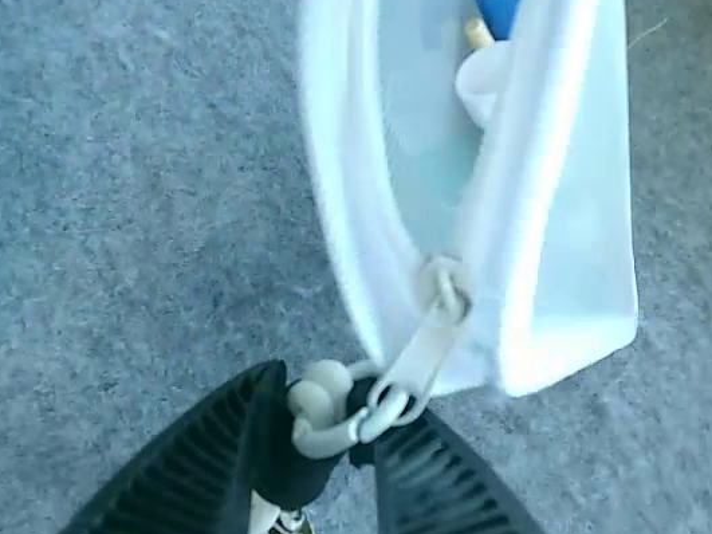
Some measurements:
checking depth order, the spot at (52, 419) or the spot at (227, 36) nearer the camera? Return JSON.
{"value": "spot at (52, 419)"}
Which is at a greater distance from the camera, the spot at (507, 430) or the spot at (275, 108)? Return JSON.
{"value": "spot at (275, 108)"}
What distance is the spot at (688, 338) from the camera at, in millimeters? Return JSON.
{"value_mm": 268}
Can you tell me which is farther away, the spot at (166, 266) or the spot at (709, 95)? Return JSON.
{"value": "spot at (709, 95)"}
